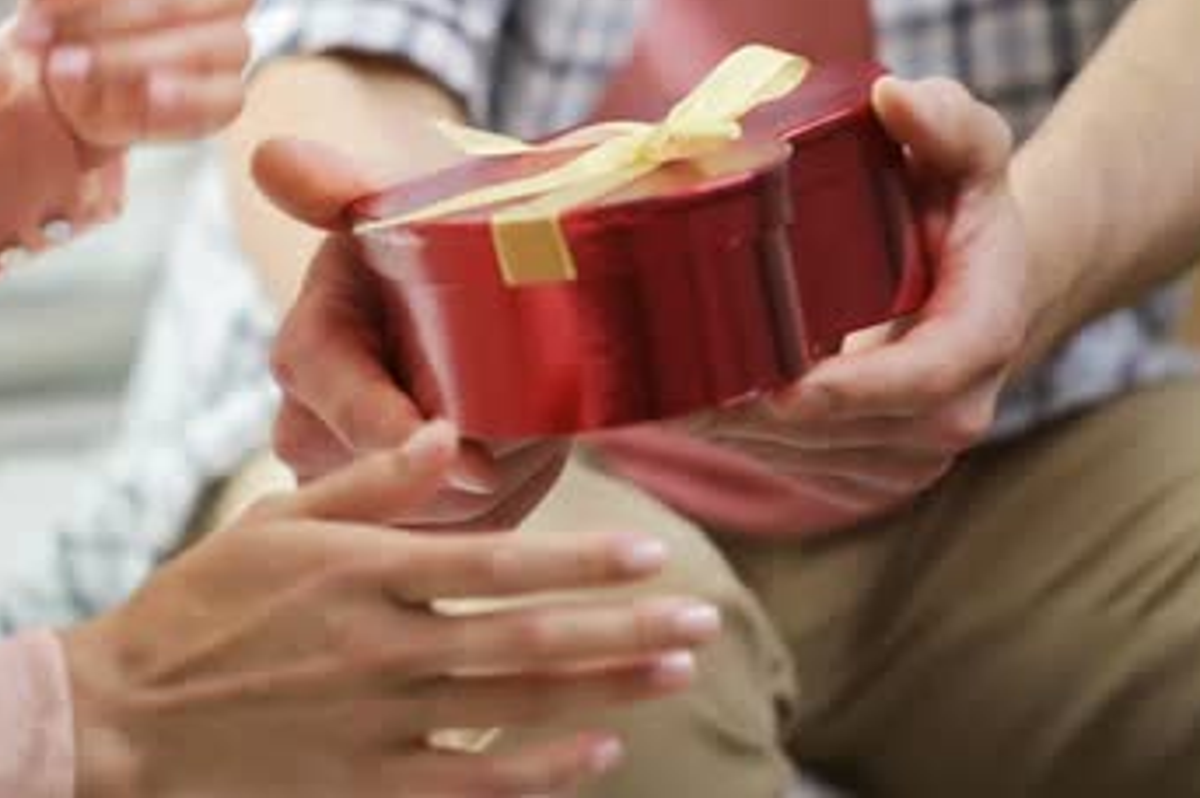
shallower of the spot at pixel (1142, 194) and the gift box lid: The gift box lid
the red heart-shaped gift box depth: 1.20 m
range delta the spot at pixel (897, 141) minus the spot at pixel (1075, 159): -0.22 m
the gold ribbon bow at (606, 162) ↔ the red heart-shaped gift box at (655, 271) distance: 0.06 m
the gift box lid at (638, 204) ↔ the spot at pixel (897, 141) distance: 0.16 m
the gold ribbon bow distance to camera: 1.25 m
